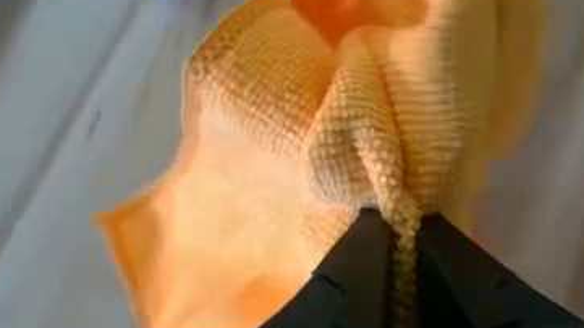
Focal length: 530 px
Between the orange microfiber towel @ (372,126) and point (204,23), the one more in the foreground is the orange microfiber towel @ (372,126).
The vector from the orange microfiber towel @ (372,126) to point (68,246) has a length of 261 millimetres.
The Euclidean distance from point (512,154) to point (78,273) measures 252 millimetres.
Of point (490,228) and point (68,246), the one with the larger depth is point (68,246).
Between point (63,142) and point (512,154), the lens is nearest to point (512,154).
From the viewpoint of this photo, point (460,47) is 110 millimetres away.
